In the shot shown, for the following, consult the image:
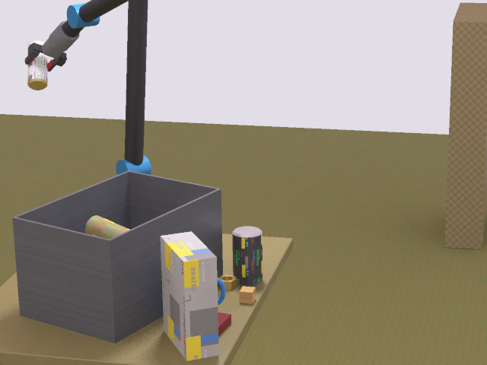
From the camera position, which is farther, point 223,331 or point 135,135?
point 135,135

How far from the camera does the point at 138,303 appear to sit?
98.66 inches

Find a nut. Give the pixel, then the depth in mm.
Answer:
(229,282), 2709 mm

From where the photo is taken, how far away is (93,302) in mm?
2467

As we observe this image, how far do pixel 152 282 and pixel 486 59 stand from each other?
2838mm

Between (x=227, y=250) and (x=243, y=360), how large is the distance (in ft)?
4.65

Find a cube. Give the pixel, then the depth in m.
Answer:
(247,295), 2.635 m

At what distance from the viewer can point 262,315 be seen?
4658 mm

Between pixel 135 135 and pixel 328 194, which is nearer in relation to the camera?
pixel 135 135

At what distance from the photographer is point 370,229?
5543 millimetres

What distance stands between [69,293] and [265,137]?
15.033 feet

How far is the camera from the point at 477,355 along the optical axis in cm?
430.1

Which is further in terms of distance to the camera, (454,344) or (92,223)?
(454,344)

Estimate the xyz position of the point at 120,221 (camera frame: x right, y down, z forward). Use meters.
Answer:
(-0.283, 0.090, 2.831)

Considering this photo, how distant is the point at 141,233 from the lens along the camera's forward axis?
97.53 inches

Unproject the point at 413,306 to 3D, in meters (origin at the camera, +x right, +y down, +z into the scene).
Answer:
(0.651, 0.477, 4.711)

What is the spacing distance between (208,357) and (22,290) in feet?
1.47

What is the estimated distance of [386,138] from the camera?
274.64 inches

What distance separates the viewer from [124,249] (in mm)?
2439
